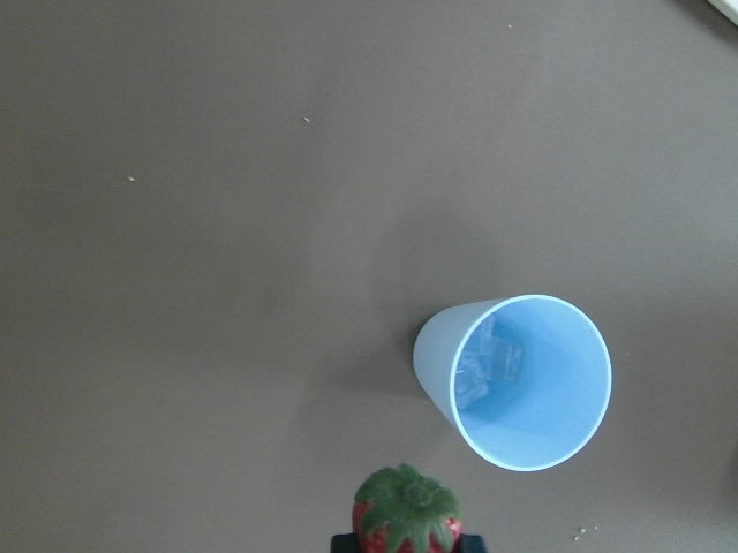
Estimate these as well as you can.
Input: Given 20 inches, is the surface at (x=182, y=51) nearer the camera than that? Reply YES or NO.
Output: YES.
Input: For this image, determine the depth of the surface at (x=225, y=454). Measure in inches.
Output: Looks like 11.0 inches.
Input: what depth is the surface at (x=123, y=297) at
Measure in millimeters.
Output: Close to 267 millimeters.
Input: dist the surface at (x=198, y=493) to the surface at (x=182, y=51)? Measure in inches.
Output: Roughly 8.9 inches.
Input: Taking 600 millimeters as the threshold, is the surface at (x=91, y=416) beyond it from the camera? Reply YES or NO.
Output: NO.
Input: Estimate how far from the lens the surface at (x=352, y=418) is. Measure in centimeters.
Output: Depth: 29.5 centimeters.
